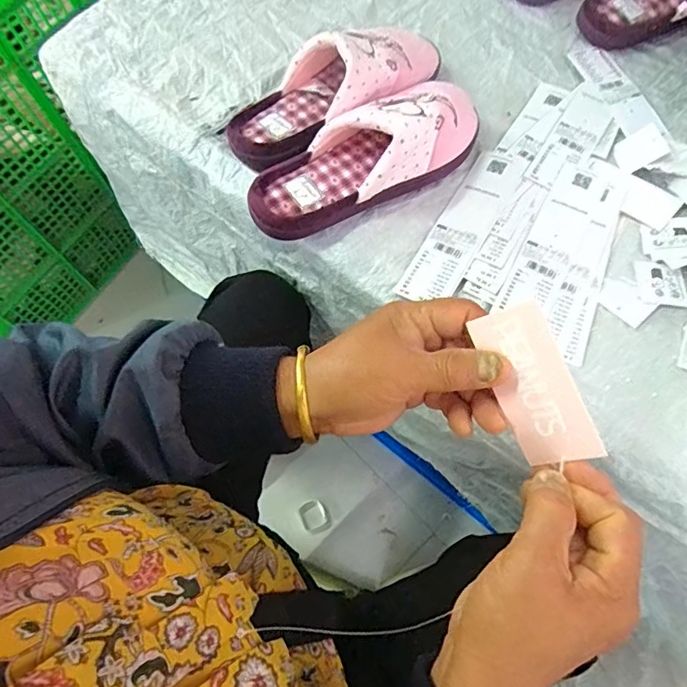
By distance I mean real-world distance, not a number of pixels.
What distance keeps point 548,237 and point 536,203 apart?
0.128 ft

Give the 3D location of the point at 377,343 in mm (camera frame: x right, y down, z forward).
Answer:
(20, 0, 286)

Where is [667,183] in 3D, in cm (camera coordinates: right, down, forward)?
(30.2, -14.9, 45.5)

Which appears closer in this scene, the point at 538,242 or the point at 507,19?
the point at 538,242

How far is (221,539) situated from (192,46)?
54.9 cm

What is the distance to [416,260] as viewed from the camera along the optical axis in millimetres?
441

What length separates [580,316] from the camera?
1.338ft

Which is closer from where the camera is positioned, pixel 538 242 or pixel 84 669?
pixel 84 669

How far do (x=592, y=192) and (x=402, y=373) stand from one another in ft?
1.029

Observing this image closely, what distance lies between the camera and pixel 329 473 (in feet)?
2.893

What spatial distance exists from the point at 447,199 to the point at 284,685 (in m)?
0.402

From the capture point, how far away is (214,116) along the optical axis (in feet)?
1.718

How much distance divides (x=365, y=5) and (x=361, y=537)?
2.588 ft

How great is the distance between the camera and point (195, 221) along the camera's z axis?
0.609m

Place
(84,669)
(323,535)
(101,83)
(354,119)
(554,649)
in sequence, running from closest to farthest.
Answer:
(84,669), (554,649), (354,119), (101,83), (323,535)

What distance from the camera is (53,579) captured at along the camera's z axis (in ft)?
0.648

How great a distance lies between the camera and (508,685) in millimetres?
226

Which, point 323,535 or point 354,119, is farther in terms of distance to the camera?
point 323,535

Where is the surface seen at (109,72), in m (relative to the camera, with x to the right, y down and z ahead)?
(-0.266, -0.309, 0.557)

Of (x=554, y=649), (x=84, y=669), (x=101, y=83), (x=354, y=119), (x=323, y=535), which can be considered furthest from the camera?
(x=323, y=535)

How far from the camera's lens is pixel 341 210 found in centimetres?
44.2

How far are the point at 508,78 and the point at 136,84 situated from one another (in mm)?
413

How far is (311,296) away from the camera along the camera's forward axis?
538mm
